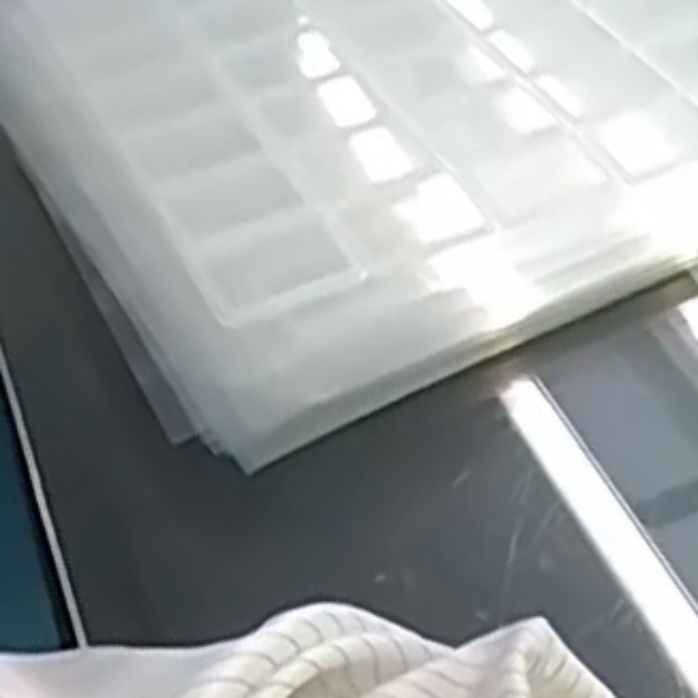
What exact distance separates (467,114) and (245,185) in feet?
0.249

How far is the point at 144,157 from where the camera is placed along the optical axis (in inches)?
15.73

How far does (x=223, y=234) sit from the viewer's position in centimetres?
37.2

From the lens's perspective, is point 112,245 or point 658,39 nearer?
point 112,245

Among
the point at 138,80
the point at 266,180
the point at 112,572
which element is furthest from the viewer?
the point at 138,80

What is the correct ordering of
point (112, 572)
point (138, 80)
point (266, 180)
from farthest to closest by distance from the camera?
point (138, 80), point (266, 180), point (112, 572)

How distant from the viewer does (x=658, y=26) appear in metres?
0.448

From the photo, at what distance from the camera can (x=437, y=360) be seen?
35.2 centimetres

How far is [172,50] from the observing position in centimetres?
44.4

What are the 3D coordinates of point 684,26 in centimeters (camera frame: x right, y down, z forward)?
(11.3, -10.9, 44.5)

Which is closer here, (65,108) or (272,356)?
(272,356)

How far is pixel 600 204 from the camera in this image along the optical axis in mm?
389

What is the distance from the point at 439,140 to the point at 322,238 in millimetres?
57

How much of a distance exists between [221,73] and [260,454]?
0.154m

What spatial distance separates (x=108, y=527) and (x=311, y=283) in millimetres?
83

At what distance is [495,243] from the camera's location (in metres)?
0.373

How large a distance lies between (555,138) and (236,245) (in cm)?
10.6

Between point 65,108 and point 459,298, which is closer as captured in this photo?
point 459,298

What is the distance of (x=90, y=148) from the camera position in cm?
41.3

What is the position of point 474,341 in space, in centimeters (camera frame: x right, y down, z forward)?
(3.4, -0.2, 35.8)

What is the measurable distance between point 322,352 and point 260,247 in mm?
41

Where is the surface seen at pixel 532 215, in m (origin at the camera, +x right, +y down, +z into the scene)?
(0.053, -0.039, 0.382)

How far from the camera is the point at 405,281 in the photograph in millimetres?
359
